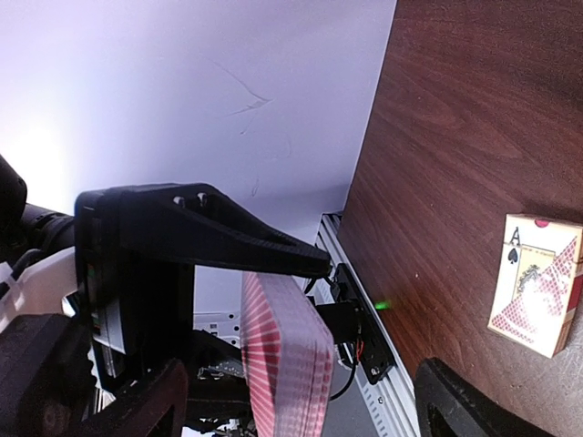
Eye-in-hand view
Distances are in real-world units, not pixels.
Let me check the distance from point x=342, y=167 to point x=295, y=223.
Around 14.5 cm.
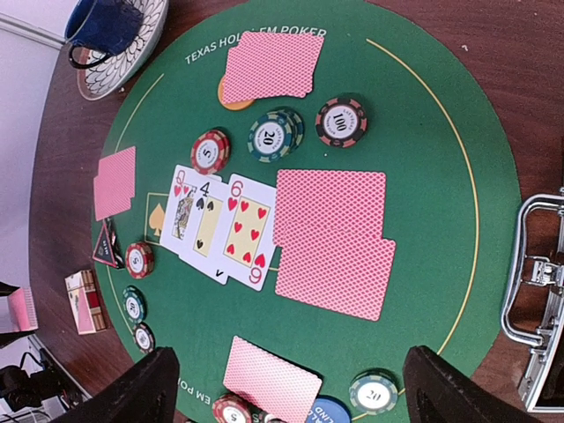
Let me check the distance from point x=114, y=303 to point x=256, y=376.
Around 22.4 cm.
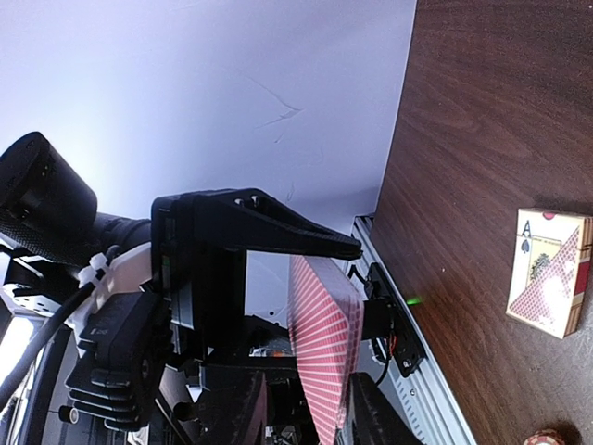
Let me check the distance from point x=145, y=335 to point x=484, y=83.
Around 34.2 cm.
